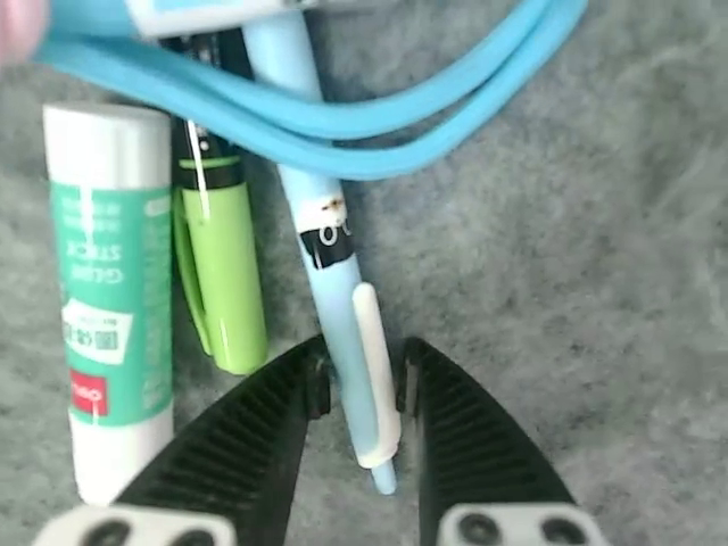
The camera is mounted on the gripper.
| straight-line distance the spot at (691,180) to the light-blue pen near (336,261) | 79 millimetres |
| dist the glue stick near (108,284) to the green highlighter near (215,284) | 19 millimetres |
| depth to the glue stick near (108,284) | 93 millimetres |
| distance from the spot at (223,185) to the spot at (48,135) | 29 millimetres |
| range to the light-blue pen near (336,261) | 106 millimetres |
